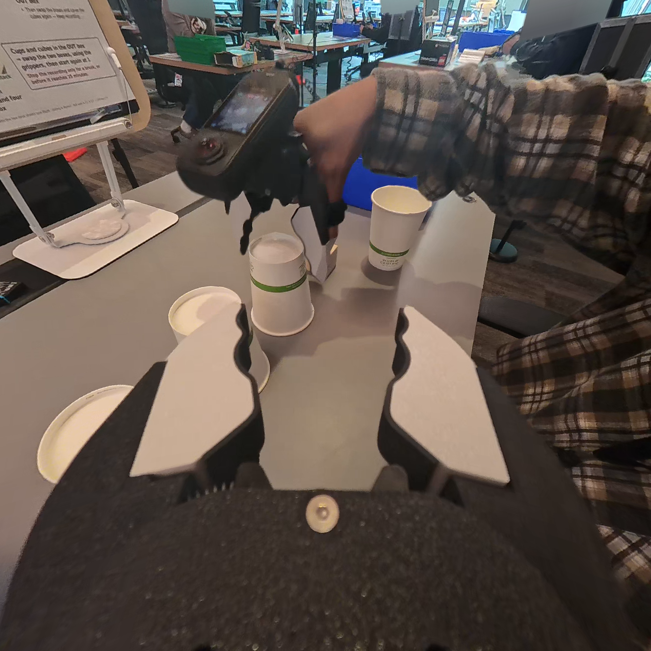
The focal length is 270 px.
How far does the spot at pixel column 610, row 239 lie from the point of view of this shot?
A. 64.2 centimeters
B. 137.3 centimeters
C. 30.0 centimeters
C

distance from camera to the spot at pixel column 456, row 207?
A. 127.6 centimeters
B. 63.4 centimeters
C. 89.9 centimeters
B

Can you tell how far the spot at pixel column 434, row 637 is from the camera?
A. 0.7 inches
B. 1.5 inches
B

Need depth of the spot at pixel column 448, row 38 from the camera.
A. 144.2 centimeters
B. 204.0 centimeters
A

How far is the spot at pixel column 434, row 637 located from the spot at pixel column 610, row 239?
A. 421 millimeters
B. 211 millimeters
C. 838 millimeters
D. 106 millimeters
A

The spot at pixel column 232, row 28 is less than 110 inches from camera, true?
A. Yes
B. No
B

